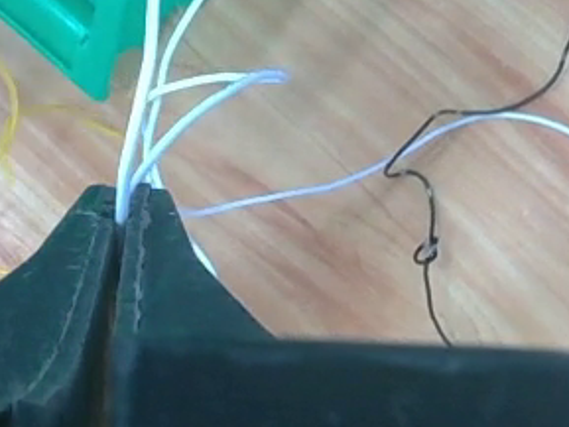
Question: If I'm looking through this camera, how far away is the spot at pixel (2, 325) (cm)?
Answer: 8.4

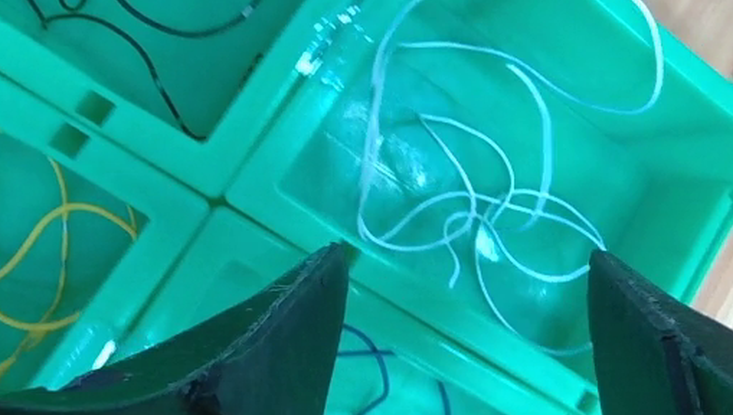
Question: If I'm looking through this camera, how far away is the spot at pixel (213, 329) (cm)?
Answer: 9.9

